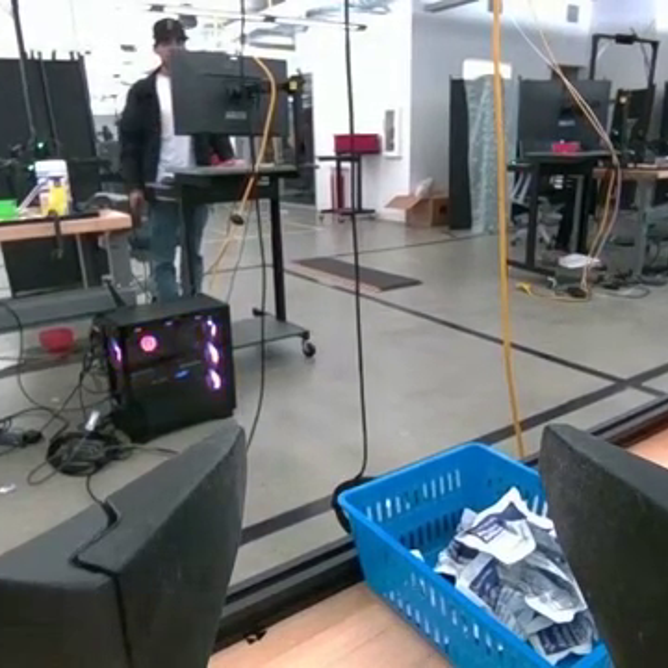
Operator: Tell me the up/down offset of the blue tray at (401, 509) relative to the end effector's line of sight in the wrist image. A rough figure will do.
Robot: down 16 centimeters
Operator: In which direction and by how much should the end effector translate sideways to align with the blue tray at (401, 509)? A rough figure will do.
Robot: right 3 centimeters
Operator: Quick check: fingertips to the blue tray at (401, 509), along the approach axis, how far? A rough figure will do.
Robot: 20 centimeters
